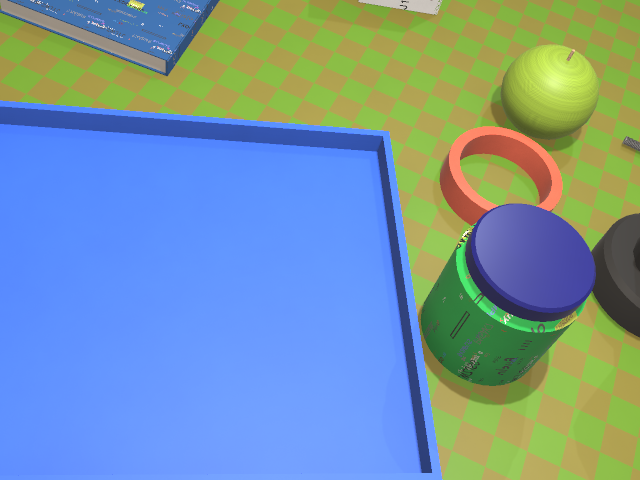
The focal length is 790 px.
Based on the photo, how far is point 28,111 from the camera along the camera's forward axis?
57.9 cm

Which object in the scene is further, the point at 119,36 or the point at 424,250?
the point at 119,36

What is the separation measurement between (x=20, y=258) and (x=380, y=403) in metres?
0.256

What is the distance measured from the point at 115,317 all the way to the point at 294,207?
0.514 feet

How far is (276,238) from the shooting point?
1.886 ft

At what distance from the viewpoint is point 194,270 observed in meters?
0.547

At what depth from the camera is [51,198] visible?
0.559m

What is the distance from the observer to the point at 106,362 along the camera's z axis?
0.497 metres

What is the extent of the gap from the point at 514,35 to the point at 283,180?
0.307m

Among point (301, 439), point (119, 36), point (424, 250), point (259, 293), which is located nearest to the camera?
point (301, 439)

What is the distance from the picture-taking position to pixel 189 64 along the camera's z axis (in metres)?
0.662

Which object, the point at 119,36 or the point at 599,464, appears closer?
the point at 599,464

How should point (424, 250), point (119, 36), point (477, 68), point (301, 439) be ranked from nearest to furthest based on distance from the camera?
1. point (301, 439)
2. point (424, 250)
3. point (119, 36)
4. point (477, 68)

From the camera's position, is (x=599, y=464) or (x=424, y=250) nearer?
(x=599, y=464)

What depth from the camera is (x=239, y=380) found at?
0.507 meters

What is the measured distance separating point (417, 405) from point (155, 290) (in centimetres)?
18.9

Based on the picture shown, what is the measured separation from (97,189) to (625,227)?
39.3 centimetres

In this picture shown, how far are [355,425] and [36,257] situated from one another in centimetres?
23.8

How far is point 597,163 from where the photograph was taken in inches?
26.99

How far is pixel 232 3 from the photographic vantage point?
0.716 meters

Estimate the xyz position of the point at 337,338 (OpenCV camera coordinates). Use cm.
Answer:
(1.2, 6.7, 53.7)

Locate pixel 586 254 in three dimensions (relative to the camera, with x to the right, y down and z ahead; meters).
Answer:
(0.164, 0.009, 0.489)

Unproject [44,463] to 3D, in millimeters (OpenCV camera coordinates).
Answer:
(-158, 128, 456)
